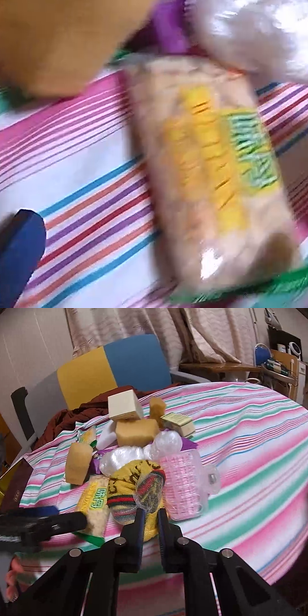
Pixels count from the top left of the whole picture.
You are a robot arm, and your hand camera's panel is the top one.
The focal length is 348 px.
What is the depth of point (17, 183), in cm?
11.9
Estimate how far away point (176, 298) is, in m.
0.109
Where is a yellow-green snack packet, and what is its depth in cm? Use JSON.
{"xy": [208, 167], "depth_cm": 12.7}
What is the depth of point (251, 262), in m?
0.118
